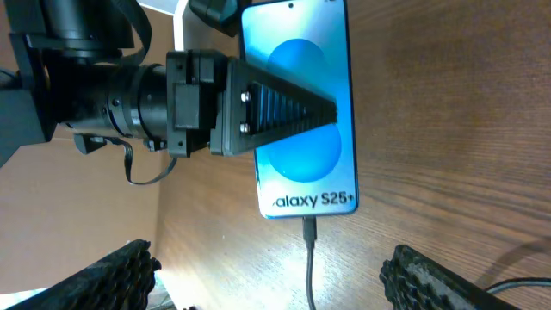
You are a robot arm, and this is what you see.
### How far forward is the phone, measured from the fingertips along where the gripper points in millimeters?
114 mm forward.

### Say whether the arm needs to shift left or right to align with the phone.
Looks like right.

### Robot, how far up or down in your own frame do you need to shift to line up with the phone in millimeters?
I'd say 69 mm up.

